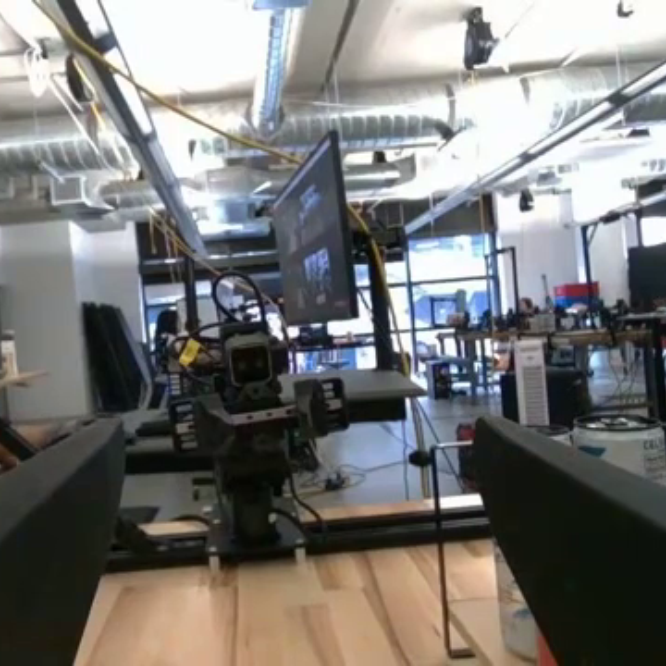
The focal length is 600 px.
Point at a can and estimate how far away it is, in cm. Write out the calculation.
Pixel: (620, 437)
Edge pixels: (576, 420), (664, 453)
Size in the image = sqrt((664 - 576)^2 + (453 - 420)^2) = 94 px
Actual size ≈ 6.8 cm
Depth = focal length * actual size / size in the image = 600 * 6.8 / 94 = 43.4 cm
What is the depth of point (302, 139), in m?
4.000
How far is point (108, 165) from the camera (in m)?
4.206
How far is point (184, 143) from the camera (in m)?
4.304
